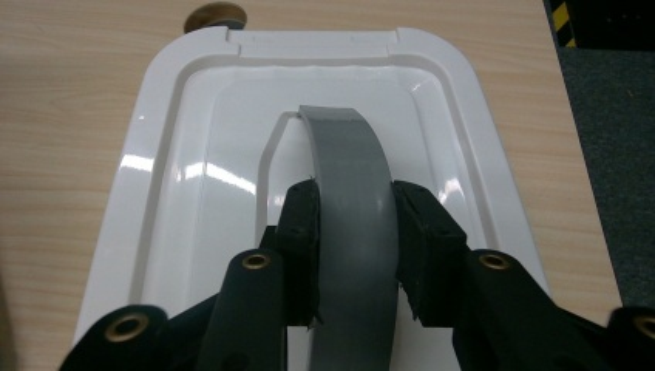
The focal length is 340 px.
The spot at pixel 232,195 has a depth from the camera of 18 cm.
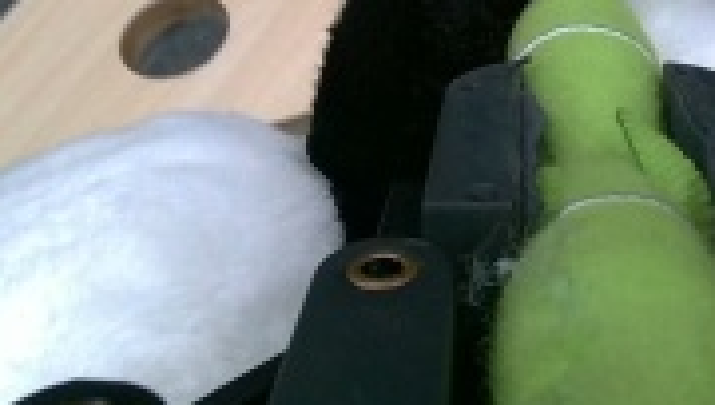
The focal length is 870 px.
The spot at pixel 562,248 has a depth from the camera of 7 cm.
